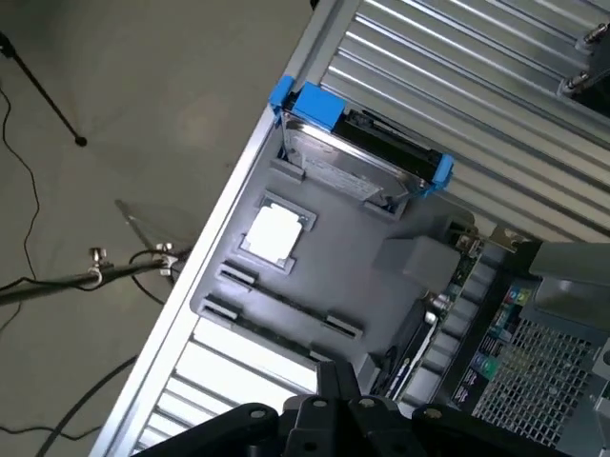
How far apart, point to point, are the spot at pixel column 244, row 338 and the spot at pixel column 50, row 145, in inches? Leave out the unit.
47.5
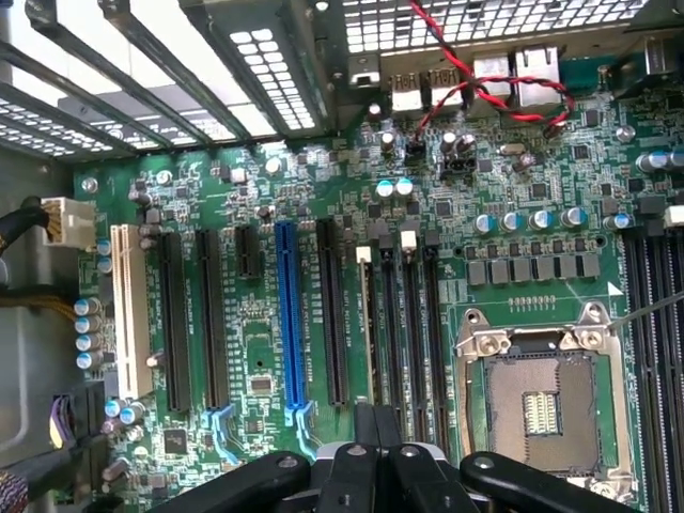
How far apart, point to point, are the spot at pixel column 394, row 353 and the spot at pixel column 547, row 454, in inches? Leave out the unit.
3.4
